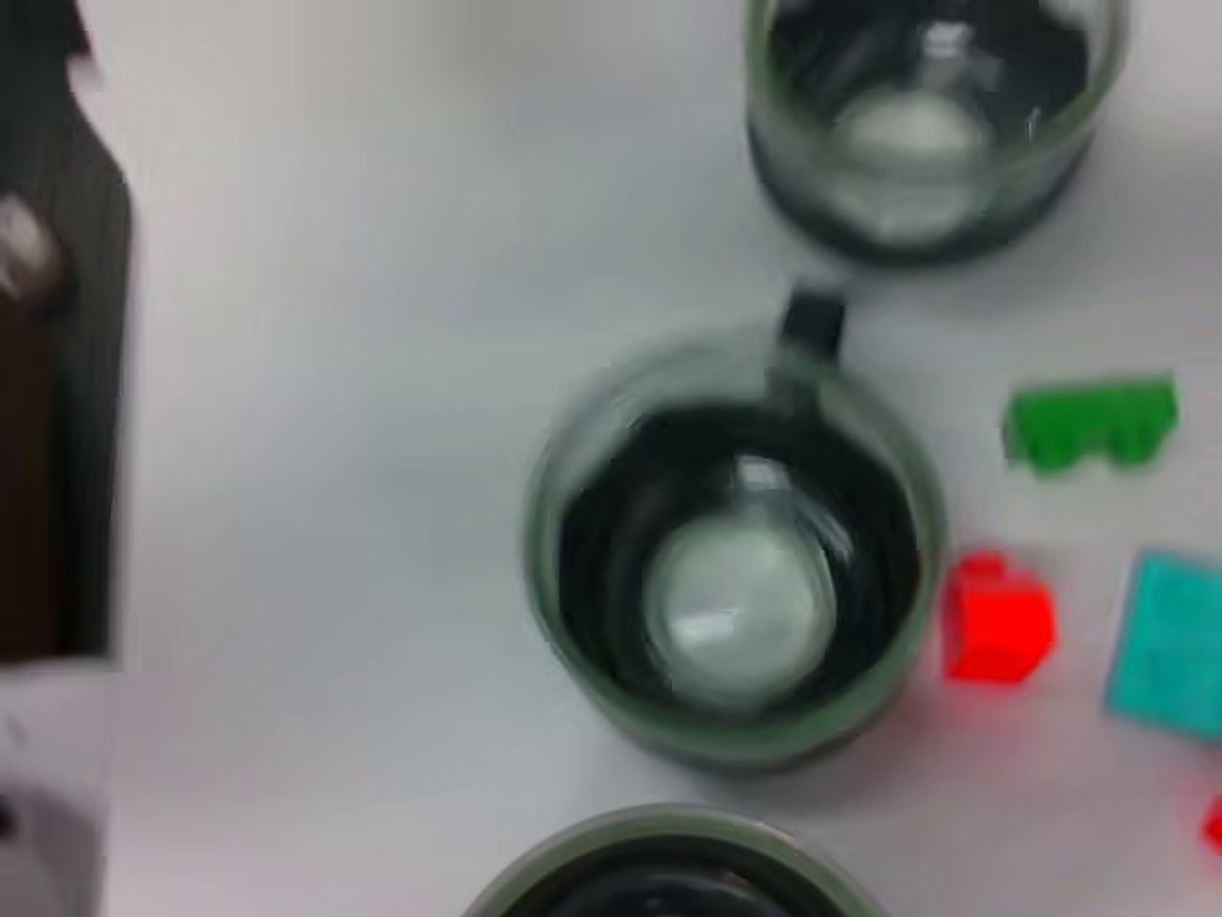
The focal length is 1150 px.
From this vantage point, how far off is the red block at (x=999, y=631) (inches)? 8.2 inches from the camera.
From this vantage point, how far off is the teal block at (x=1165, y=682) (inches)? 8.9 inches from the camera.
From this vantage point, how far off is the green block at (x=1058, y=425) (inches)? 9.3 inches from the camera.
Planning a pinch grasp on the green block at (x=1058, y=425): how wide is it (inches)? Just about 0.6 inches.
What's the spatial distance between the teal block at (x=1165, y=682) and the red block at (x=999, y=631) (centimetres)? ~4.3 centimetres
